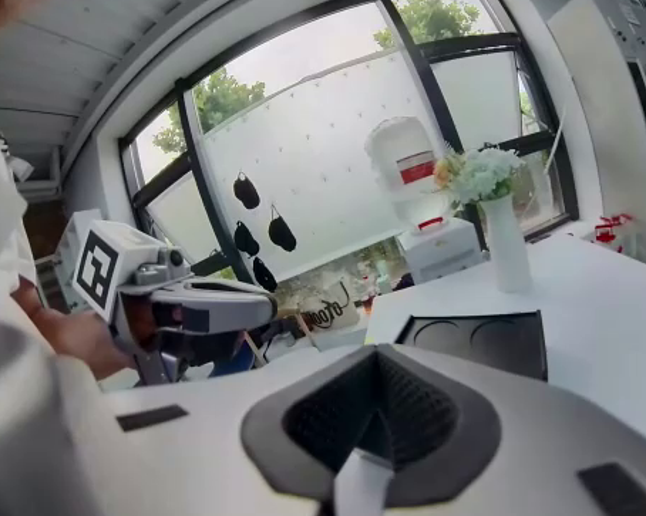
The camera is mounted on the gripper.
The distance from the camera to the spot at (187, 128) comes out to 1.434 m.
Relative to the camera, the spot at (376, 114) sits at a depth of 1.197 m.
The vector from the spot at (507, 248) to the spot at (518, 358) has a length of 0.286 m.
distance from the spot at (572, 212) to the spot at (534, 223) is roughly 0.343 m
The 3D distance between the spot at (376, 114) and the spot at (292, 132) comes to 0.585 m.
